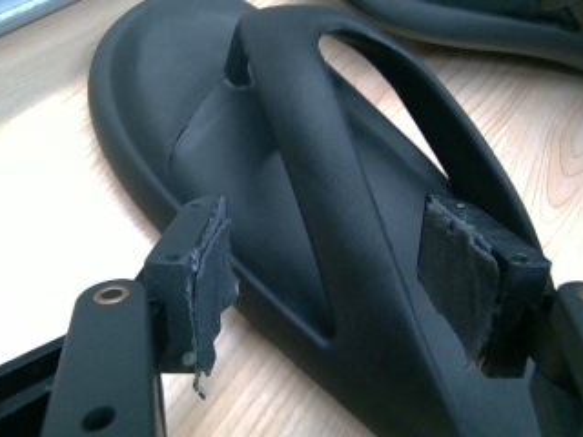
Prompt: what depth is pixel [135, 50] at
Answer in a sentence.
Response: Pixel [135, 50] appears at a camera distance of 175 millimeters.

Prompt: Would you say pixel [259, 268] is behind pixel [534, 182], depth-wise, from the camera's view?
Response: No.

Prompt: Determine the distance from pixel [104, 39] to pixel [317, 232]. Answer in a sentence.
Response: A straight line from pixel [104, 39] to pixel [317, 232] would be 136 millimeters long.

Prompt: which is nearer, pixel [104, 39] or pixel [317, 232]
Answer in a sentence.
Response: From the camera's viewpoint, the closer of pixel [104, 39] and pixel [317, 232] is pixel [317, 232].

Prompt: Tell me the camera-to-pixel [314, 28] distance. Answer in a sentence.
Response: Looking through the camera, pixel [314, 28] is about 144 millimeters away.

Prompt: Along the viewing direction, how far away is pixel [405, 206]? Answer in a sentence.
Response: In camera coordinates, pixel [405, 206] has a depth of 173 millimeters.

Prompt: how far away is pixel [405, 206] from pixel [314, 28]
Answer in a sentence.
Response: Measured in 3D, the distance from pixel [314, 28] to pixel [405, 206] is 82 millimeters.

